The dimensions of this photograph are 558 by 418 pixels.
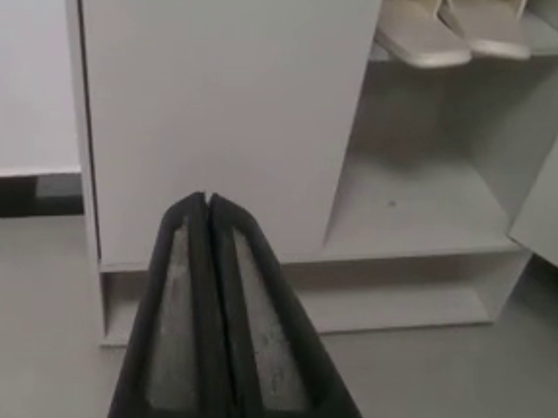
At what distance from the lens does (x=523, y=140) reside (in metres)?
0.793

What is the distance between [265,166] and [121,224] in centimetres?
15.2

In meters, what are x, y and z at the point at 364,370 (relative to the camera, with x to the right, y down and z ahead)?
(0.100, 0.197, 0.804)

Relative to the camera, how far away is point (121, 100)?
21.15 inches

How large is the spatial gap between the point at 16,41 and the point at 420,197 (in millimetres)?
534

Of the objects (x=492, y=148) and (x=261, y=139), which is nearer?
(x=261, y=139)

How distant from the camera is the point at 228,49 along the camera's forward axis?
540mm

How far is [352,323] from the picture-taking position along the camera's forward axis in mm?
832

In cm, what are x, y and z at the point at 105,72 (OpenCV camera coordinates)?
(-14.2, -11.2, 51.7)

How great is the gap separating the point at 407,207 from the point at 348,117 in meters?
0.237

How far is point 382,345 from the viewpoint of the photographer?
2.756ft

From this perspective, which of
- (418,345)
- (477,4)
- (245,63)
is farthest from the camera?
(418,345)

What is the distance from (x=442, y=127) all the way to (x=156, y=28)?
0.543 m

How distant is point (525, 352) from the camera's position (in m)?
0.871

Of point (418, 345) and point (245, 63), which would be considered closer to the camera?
point (245, 63)

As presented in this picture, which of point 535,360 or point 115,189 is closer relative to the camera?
point 115,189

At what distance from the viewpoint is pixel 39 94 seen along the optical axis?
0.807 meters

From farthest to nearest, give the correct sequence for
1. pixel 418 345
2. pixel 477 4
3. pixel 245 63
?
pixel 418 345 > pixel 477 4 > pixel 245 63

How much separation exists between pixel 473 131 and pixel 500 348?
0.280 meters

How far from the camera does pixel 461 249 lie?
0.782 metres

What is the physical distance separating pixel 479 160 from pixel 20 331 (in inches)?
24.46

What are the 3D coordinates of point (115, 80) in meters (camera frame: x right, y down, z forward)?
(-0.136, -0.107, 0.525)

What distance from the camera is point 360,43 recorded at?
1.878ft
